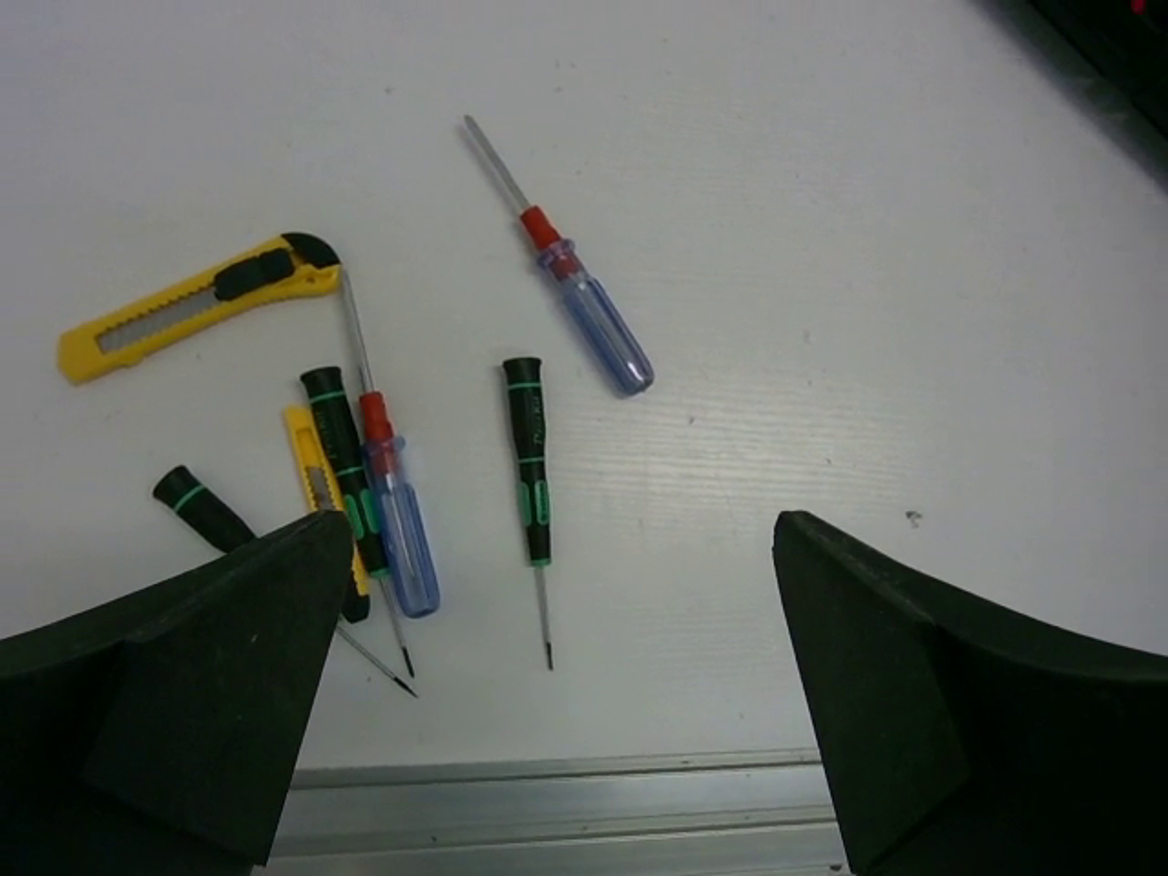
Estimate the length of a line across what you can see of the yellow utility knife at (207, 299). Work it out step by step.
Real size ≈ 12.5 cm
Edges: (56, 355), (334, 253)
Apparent size = √((334 - 56)² + (355 - 253)²) = 296 px
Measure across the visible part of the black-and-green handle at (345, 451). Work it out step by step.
Real size ≈ 9.5 cm
Edges: (318, 370), (386, 574)
Apparent size = √((386 - 318)² + (574 - 370)²) = 215 px
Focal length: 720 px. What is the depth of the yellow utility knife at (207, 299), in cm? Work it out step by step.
Depth = focal length · real size / apparent size = 720 · 12.5 / 296 = 30.4 cm
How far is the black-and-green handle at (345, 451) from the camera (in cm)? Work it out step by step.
Depth = focal length · real size / apparent size = 720 · 9.5 / 215 = 31.8 cm
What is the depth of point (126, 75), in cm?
32.7
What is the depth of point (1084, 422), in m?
0.389
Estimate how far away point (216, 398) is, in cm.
31.8
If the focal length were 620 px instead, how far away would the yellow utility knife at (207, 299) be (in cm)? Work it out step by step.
Depth = focal length · real size / apparent size = 620 · 12.5 / 296 = 26.2 cm
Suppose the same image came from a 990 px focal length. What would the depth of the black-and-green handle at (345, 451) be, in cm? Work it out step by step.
Depth = focal length · real size / apparent size = 990 · 9.5 / 215 = 43.7 cm
